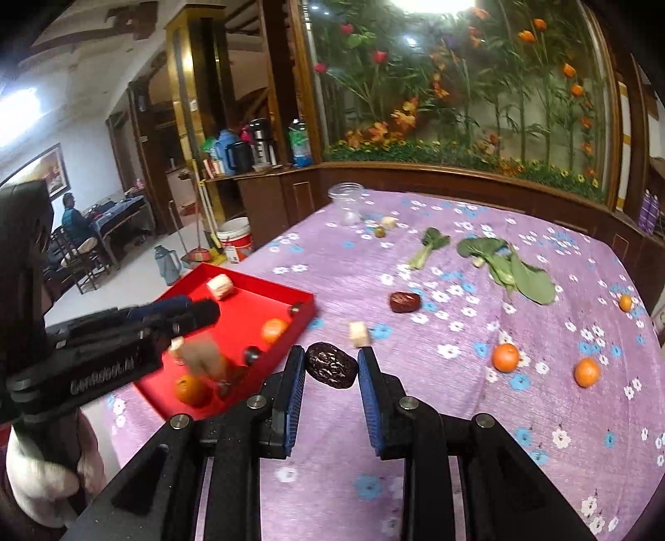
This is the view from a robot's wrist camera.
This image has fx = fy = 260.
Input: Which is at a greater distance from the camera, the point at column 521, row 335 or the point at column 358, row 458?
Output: The point at column 521, row 335
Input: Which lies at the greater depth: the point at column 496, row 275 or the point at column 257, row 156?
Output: The point at column 257, row 156
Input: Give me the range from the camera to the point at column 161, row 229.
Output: ~10.5 ft
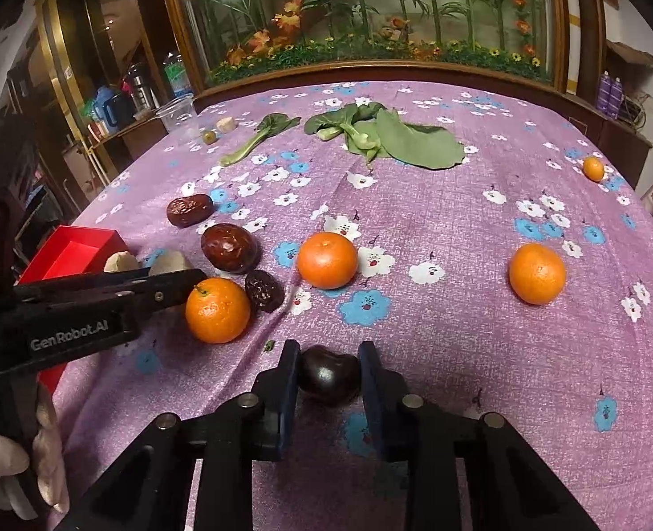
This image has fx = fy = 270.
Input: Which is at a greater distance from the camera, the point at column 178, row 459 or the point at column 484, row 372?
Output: The point at column 484, row 372
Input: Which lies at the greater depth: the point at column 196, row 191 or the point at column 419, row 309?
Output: The point at column 196, row 191
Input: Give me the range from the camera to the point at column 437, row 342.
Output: ~0.4 ft
